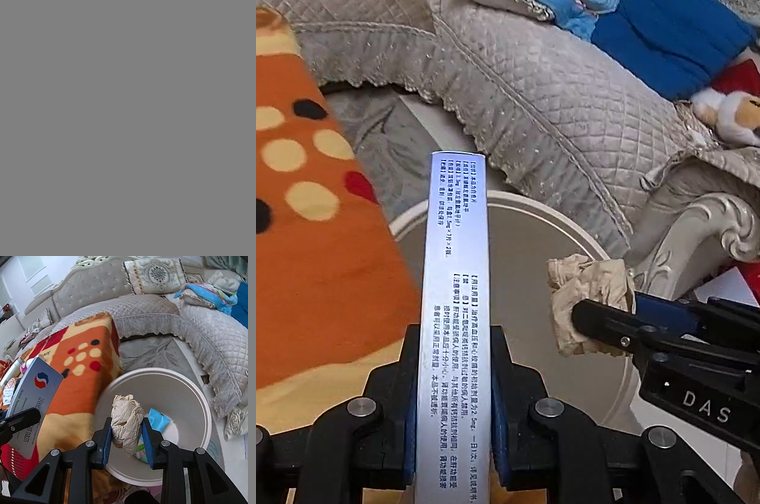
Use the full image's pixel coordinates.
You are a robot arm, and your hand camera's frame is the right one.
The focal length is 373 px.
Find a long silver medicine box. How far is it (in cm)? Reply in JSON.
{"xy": [452, 289], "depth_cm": 9.7}
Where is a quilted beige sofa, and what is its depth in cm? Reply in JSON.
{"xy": [549, 96], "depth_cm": 73.2}
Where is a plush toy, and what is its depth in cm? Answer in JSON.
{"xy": [749, 115], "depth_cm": 66.5}
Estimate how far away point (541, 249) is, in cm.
40.4
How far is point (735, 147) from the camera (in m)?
0.710
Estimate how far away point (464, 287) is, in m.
0.098
